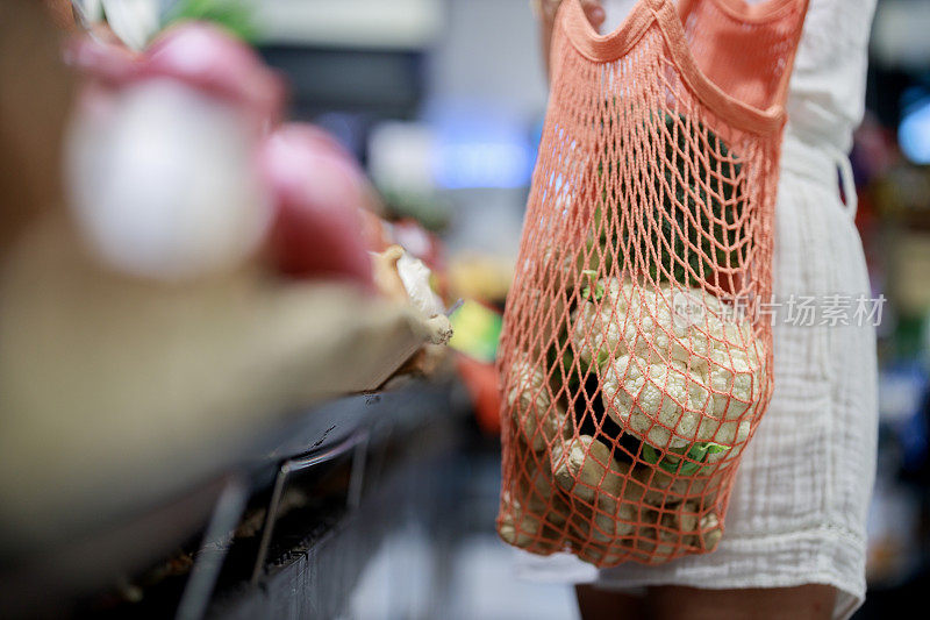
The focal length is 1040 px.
Prompt: The point at (667, 105) and the red onion at pixel (315, 206): which of them is farther from the lens? Use a full sentence.
Response: As for the point at (667, 105) and the red onion at pixel (315, 206), the farther away is the point at (667, 105).

Prompt: The point at (8, 101) and the point at (594, 492): which of them is farther from the lens? Use a full sentence.
Response: As for the point at (8, 101) and the point at (594, 492), the farther away is the point at (594, 492).

Prompt: What's the camera depth reading for the point at (49, 269)? Answer in inches. Use a full sentence.
Response: The depth of the point at (49, 269) is 12.8 inches.

